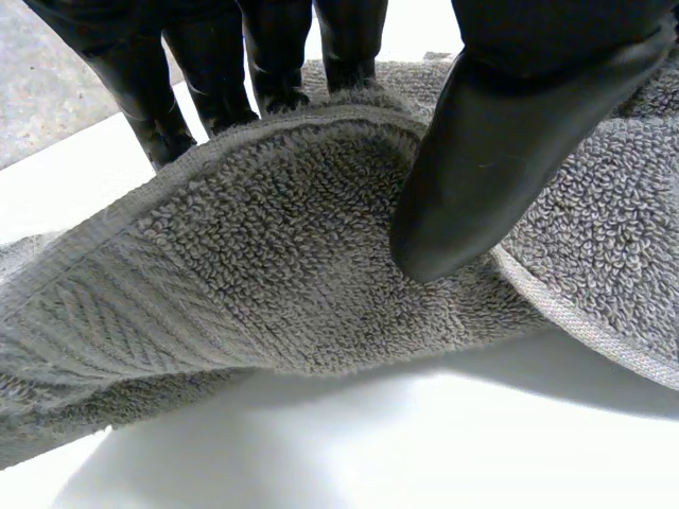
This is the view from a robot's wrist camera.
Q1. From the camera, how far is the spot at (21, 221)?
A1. 0.395 meters

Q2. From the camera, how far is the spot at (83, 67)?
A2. 0.554 meters

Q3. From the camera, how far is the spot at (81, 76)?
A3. 0.554 meters

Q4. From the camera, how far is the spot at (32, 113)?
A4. 0.527 meters

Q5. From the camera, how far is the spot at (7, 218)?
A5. 0.407 meters

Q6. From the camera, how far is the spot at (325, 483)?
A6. 0.173 meters

